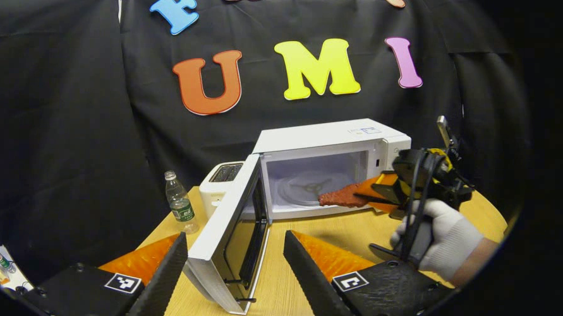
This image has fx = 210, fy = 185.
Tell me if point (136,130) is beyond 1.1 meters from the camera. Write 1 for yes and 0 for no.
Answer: 0
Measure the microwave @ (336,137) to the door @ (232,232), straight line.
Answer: They're about 0.373 meters apart.
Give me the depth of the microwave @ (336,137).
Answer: It's 0.499 meters away.
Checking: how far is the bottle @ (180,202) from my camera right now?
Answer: Its depth is about 0.452 meters.
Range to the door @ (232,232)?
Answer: Its depth is about 0.226 meters.
